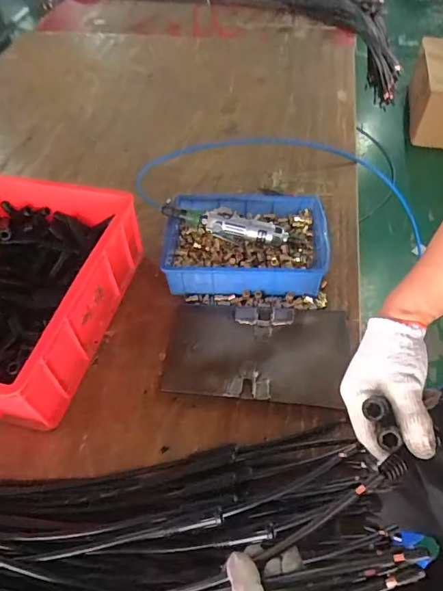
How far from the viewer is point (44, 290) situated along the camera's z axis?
2.540ft

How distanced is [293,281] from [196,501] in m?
0.384

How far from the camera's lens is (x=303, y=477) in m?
0.545

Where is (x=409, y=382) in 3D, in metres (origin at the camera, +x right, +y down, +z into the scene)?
(0.178, 0.082, 0.399)

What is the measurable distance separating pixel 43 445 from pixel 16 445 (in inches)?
1.60

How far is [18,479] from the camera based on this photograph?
0.606 metres

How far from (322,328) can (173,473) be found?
0.343 m

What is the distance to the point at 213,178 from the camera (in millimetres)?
1050

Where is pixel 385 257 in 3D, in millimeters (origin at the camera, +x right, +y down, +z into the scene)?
(772, -178, 1981)

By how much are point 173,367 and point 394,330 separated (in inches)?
14.81

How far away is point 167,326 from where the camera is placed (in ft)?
2.444

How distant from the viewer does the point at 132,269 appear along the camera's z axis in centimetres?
83.4

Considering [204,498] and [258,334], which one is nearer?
[204,498]

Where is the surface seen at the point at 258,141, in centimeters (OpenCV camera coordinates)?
(8.9, -36.7, 100.9)

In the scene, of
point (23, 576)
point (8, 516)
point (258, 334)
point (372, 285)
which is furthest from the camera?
point (372, 285)

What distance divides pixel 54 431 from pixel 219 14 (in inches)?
70.57

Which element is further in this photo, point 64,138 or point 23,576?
point 64,138

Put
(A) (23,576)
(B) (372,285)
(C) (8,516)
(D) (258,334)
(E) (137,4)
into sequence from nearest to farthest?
(A) (23,576), (C) (8,516), (D) (258,334), (B) (372,285), (E) (137,4)

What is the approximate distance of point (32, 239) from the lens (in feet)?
2.644

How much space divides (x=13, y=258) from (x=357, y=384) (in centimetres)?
66.5

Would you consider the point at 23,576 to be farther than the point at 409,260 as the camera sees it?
No

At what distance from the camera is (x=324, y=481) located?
1.790 ft

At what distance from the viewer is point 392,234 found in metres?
2.013
